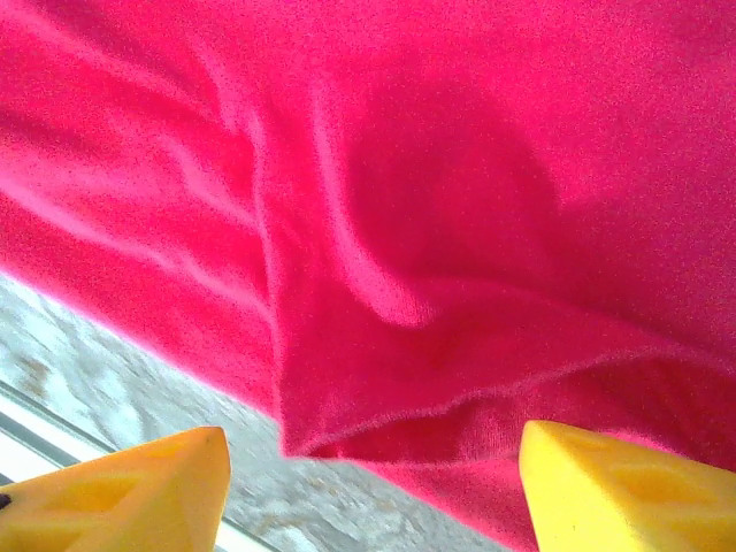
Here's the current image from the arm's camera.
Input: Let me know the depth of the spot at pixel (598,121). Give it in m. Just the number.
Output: 0.12
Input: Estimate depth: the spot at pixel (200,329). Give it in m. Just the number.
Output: 0.16
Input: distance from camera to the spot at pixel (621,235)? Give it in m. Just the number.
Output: 0.12
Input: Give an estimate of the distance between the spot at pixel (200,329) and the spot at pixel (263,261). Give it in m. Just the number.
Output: 0.04
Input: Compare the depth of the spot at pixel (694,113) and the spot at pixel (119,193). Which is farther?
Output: spot at pixel (119,193)
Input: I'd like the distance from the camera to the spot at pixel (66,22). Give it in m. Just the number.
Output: 0.16
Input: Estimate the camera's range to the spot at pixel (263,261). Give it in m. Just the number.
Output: 0.15
